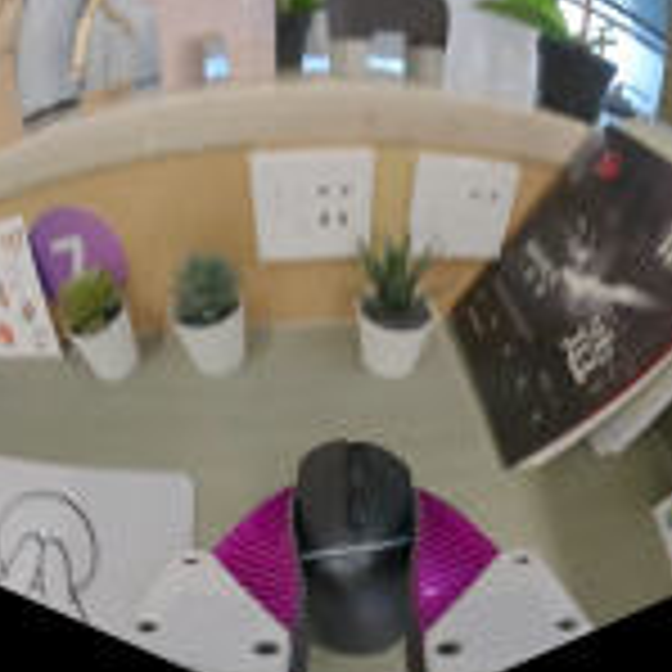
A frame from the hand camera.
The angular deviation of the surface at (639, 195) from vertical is 26 deg.
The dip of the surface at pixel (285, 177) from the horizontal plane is 89 deg.
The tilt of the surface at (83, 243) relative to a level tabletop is 88 deg.
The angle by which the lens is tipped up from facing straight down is 46 deg.
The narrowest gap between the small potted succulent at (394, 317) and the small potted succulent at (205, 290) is 9 cm.
